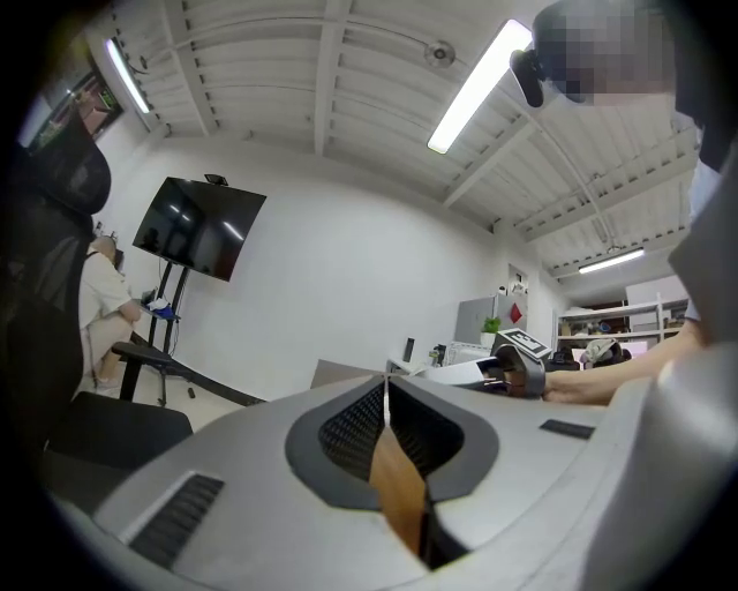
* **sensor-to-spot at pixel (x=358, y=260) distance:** 1.56m
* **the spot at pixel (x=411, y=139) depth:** 1.41m
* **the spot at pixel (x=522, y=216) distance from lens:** 1.89m
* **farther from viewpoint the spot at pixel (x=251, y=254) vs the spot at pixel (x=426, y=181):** the spot at pixel (x=426, y=181)
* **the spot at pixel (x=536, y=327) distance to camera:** 2.00m
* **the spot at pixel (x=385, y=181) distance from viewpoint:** 1.79m
